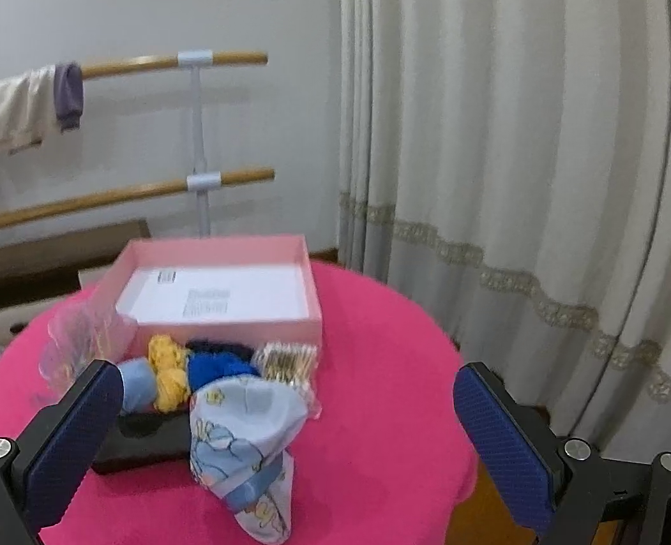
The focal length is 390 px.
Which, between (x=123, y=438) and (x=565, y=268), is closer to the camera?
(x=123, y=438)

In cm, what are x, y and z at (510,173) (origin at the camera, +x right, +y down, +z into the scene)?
(51.1, -27.5, 103.6)

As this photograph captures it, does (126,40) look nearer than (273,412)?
No

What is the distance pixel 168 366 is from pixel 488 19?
127.0 centimetres

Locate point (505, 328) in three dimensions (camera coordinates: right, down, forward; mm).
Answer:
(574, 192, 1232)

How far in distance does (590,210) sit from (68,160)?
5.863ft

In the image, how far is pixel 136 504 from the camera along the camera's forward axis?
23.6cm

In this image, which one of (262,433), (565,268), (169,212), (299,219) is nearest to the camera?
(262,433)

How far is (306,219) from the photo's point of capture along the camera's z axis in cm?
200.5

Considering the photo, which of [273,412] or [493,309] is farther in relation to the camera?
[493,309]

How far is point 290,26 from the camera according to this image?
1.49 meters

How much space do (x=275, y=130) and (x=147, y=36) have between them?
71.6 centimetres

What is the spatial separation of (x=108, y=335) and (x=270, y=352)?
7.09 inches

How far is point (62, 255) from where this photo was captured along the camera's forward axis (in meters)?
1.19

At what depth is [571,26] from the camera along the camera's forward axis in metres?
0.74

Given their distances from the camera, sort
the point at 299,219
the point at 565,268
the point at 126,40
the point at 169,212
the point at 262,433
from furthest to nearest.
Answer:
the point at 299,219, the point at 169,212, the point at 126,40, the point at 565,268, the point at 262,433

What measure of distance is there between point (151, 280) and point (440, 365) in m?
0.41

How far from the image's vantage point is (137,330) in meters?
0.38

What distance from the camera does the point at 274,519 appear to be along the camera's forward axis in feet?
0.76

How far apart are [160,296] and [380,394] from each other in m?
0.32

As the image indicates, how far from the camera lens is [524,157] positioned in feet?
3.30

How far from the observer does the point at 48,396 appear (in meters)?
0.32

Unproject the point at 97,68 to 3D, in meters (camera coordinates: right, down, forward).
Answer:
(-0.762, -0.669, 0.989)
